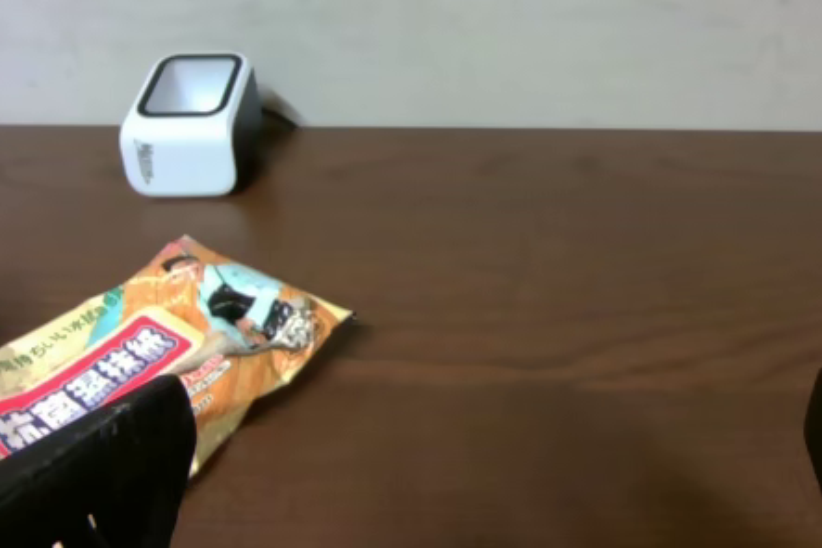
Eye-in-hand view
The forward offset of the orange snack bag @ (108, 372) from the gripper's fingertips along the tool axis is 15 centimeters.
Compared with the jaws, the white barcode scanner @ (188, 121) is off to the left.
The fingertips would draw level with the white barcode scanner @ (188, 121) after a forward move of 37 centimeters.
The left-right offset of the orange snack bag @ (108, 372) with respect to the end effector is 18 centimeters to the left.
